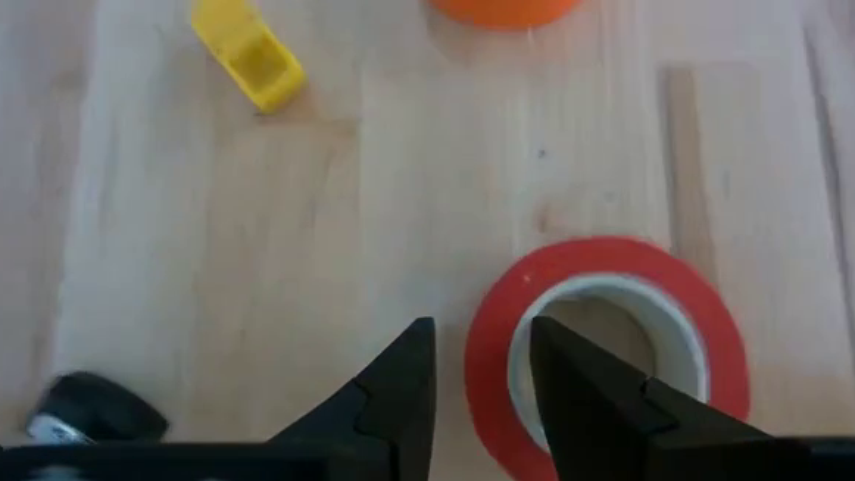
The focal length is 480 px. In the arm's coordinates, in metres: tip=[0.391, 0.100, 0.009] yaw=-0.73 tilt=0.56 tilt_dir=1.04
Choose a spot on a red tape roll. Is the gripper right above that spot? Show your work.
Red tape roll: at (599, 256)
Where the gripper would land: (493, 345)
Gap right in the image ≈ 0.024 m
Gap up in the image ≈ 0.020 m
Image right, in the arm's axes = (cos(yaw), sin(yaw)) = (cos(-0.73), sin(-0.73)) = (0.745, -0.667)
Image up, in the arm's axes = (-sin(yaw), cos(yaw)) = (0.667, 0.745)
Move = gap right × image right + gap up × image up = 0.024 × (0.745, -0.667) + 0.020 × (0.667, 0.745) = (0.031, -0.001) m
Target = tip + move = (0.391, 0.100) + (0.031, -0.001) = (0.422, 0.099) m
Length of the move = √(0.031² + (-0.001)²) = 0.031 m
Lined up (within 0.02 m)? 0.031 ≥ 0.02, so no
